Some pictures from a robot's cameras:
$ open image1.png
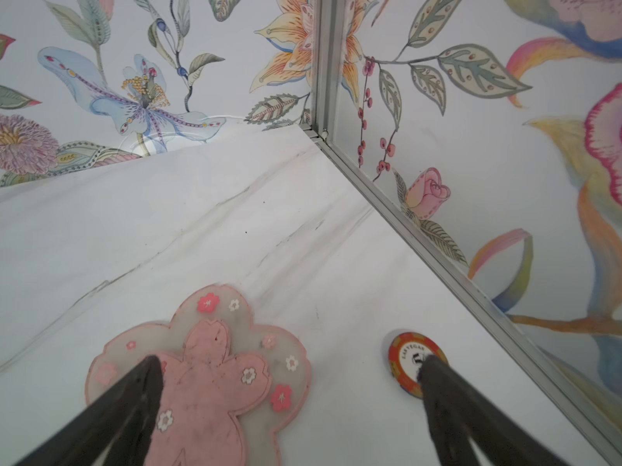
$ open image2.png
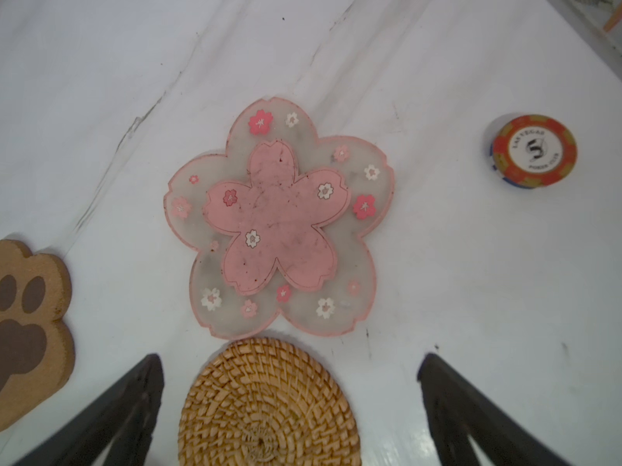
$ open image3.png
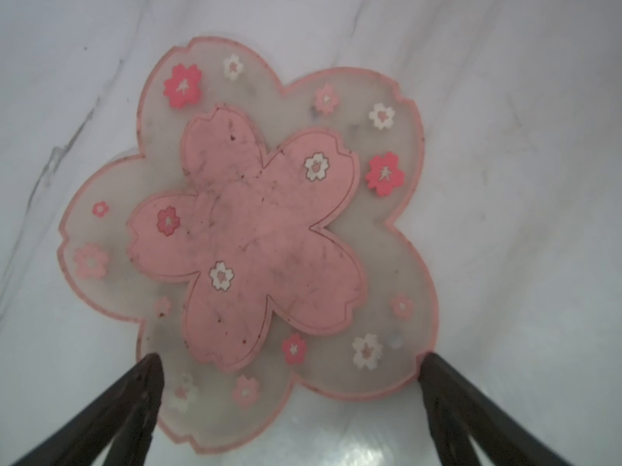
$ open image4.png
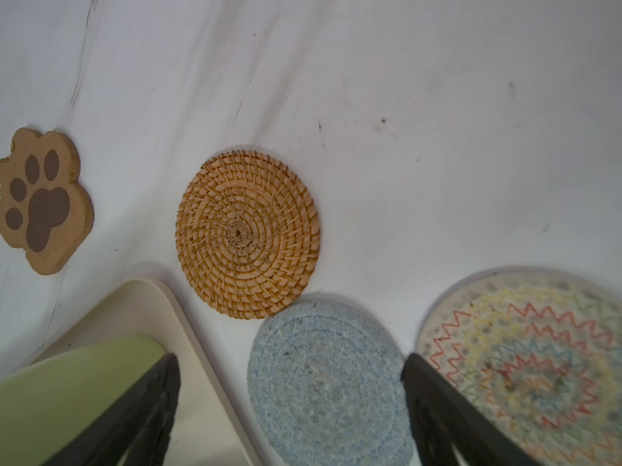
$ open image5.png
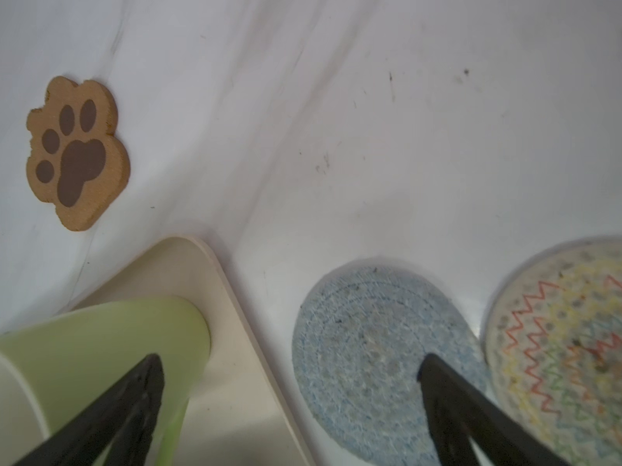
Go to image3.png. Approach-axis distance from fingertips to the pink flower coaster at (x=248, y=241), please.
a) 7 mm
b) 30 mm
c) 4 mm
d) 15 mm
b
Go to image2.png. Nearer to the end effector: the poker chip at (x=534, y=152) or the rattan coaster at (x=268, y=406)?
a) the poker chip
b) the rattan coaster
b
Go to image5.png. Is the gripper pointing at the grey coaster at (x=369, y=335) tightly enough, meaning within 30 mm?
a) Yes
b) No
b
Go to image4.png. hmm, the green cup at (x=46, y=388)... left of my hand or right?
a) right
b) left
b
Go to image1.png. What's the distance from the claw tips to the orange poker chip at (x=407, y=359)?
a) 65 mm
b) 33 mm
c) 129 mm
c
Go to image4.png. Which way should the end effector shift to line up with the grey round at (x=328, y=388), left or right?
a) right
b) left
a
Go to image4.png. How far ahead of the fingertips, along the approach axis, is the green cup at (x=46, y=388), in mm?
20 mm
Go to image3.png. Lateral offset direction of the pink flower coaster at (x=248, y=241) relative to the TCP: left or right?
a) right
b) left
b
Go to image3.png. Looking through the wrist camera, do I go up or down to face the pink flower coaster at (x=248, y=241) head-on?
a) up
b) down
a
